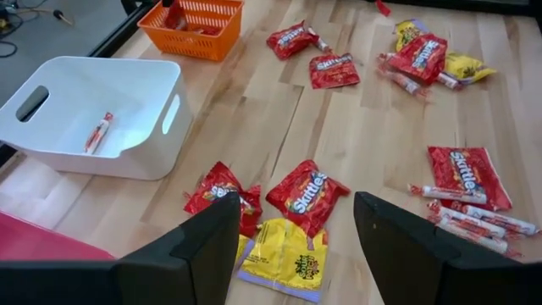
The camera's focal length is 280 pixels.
[request] Would the yellow packet @ (287, 253) be more than 0.2 m from the camera in this shot?
[reply] Yes.
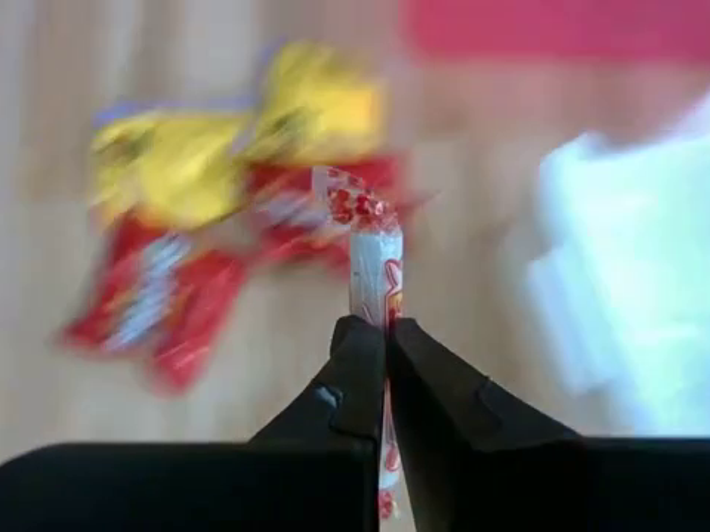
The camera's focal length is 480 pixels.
[request] Would the candy stick @ (372, 266) be more than 0.05 m from the camera in this shot?
[reply] Yes.
